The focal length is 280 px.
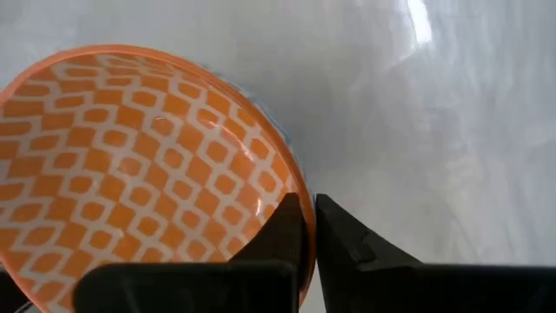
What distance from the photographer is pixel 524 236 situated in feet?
0.476

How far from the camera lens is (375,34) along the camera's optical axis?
0.135 meters

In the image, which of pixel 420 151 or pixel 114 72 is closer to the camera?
pixel 114 72

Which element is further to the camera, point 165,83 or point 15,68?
point 15,68

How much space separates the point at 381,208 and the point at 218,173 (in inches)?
3.61

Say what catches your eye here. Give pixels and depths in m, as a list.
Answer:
- orange-lined bowl (148, 165): 0.144 m

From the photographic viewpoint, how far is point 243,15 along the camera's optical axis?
0.146m

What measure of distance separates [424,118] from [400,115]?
0.037ft

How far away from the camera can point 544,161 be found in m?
0.134

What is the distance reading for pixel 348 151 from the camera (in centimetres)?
15.2

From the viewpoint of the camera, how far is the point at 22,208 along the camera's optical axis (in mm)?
118

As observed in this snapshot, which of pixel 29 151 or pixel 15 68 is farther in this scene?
pixel 15 68

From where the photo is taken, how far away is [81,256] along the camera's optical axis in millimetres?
131

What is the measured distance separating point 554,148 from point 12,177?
240 mm

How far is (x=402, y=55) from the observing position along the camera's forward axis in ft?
0.443

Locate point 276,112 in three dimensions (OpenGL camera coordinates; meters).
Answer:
(0.000, 0.025, -0.155)

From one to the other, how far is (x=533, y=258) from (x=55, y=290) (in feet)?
0.765

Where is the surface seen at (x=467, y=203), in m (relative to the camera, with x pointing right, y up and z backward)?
(0.100, -0.024, -0.147)
